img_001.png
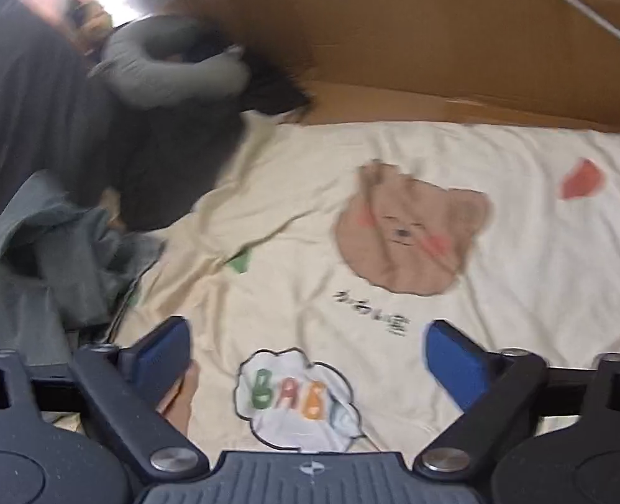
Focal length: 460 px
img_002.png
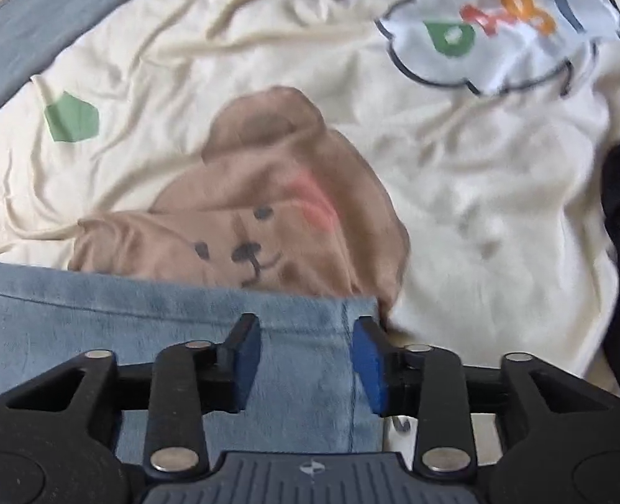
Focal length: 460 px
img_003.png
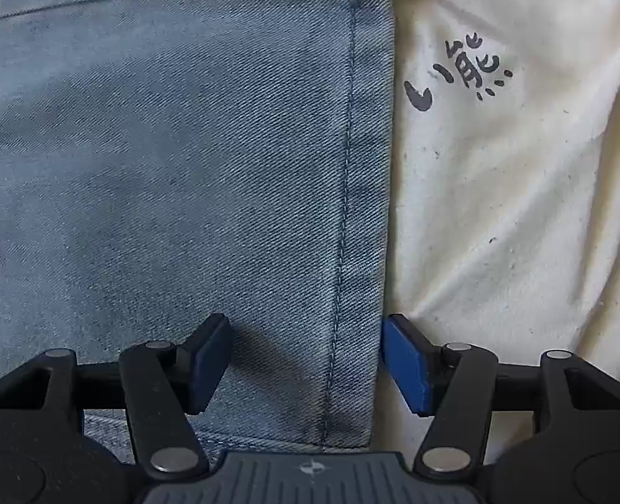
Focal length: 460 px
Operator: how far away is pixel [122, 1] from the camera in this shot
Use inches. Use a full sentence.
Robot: Measured from the camera, pixel [122, 1] is 6.8 inches away.
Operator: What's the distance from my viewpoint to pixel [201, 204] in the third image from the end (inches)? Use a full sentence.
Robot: Measured from the camera, pixel [201, 204] in the third image from the end is 28.7 inches away.
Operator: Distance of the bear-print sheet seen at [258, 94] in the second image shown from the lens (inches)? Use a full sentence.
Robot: The bear-print sheet seen at [258, 94] in the second image shown appears at a camera distance of 11.2 inches.
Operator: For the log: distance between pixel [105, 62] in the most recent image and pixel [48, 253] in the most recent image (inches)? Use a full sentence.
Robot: The direct distance between pixel [105, 62] in the most recent image and pixel [48, 253] in the most recent image works out to 3.4 inches.
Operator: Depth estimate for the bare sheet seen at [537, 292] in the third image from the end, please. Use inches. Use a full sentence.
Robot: The distance from the camera to the bare sheet seen at [537, 292] in the third image from the end is 19.0 inches.
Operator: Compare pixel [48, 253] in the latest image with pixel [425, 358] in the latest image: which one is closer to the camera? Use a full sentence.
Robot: Comparing pixel [48, 253] in the latest image with pixel [425, 358] in the latest image, the nearer to the camera is pixel [425, 358] in the latest image.
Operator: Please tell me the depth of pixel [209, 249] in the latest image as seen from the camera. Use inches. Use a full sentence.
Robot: Pixel [209, 249] in the latest image lies at roughly 6.6 inches from the camera.
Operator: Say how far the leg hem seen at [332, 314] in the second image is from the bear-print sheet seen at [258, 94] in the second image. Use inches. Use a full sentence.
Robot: Taking depth into account, the leg hem seen at [332, 314] in the second image and the bear-print sheet seen at [258, 94] in the second image are 5.9 inches apart.
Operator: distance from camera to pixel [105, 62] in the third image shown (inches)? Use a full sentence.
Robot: Pixel [105, 62] in the third image shown has a depth from the camera of 6.8 inches.
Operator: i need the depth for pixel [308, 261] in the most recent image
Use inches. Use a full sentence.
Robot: The camera is separated from pixel [308, 261] in the most recent image by 6.4 inches.
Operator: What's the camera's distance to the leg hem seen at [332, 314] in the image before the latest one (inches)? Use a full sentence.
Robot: The distance between the lens and the leg hem seen at [332, 314] in the image before the latest one is 9.0 inches.
